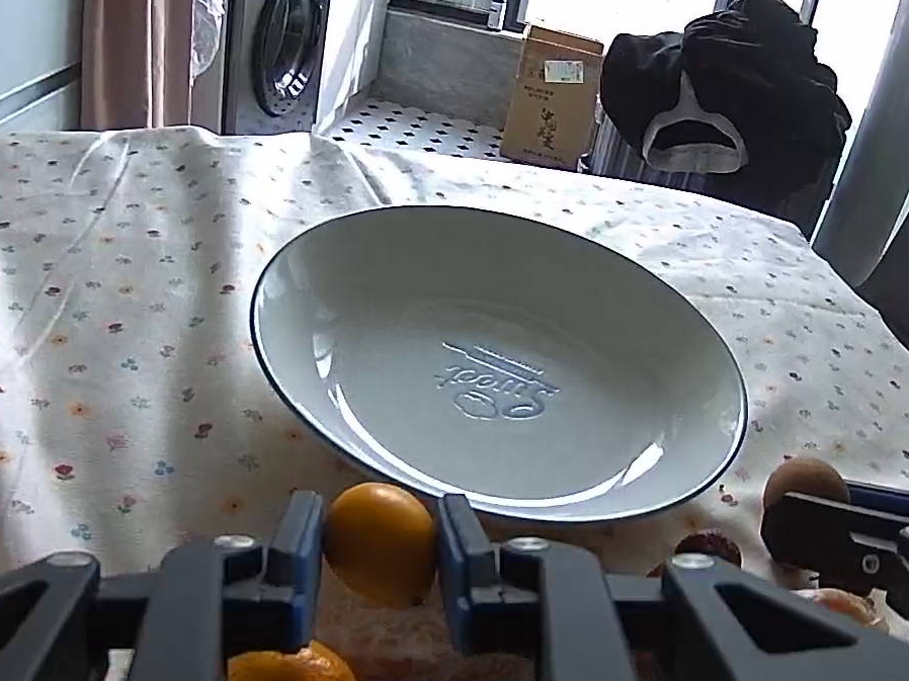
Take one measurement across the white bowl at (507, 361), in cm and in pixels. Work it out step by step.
Actual size ≈ 19.8 cm
Opposite edges: (256, 289), (742, 437)
Size in pixels = sqrt((742 - 256)^2 + (437 - 289)^2) = 508 px
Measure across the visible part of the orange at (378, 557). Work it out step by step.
Actual size ≈ 2.1 cm
Opposite edges: (372, 600), (390, 485)
Size in pixels = sqrt((390 - 372)^2 + (600 - 485)^2) = 116 px
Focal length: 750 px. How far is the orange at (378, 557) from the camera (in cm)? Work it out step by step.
Depth = focal length * actual size / size in pixels = 750 * 2.1 / 116 = 13.6 cm
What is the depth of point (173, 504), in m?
0.245
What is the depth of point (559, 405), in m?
0.313
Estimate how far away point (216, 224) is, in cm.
39.1
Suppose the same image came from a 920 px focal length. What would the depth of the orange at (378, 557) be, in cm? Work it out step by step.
Depth = focal length * actual size / size in pixels = 920 * 2.1 / 116 = 16.7 cm
